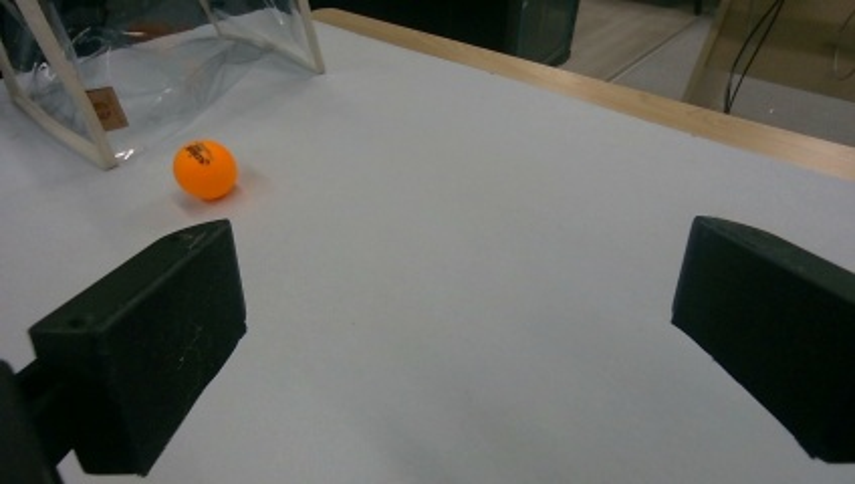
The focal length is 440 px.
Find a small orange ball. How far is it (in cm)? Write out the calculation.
Pixel: (202, 164)
Edge pixels: (205, 140), (205, 198)
Span in the image = 198 − 140 = 58 px
Actual span ≈ 3.9 cm
Depth = focal length × actual span ÷ span in the image = 440 × 3.9 ÷ 58 = 29.6 cm
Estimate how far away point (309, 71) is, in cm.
46.7
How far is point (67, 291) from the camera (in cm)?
24.9
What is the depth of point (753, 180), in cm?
31.3
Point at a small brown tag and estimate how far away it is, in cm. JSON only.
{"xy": [101, 95], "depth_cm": 31.9}
